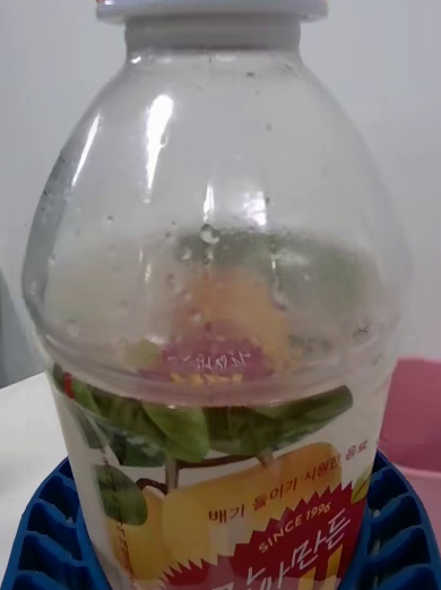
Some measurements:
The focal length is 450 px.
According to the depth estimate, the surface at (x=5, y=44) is 103 cm from the camera.
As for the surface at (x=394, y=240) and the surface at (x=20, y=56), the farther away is the surface at (x=20, y=56).
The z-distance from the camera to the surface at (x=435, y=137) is 38 cm.
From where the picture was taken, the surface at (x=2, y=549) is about 52 cm away.
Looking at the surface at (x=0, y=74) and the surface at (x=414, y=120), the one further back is the surface at (x=0, y=74).
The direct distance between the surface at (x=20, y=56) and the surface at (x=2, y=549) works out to 97 cm.
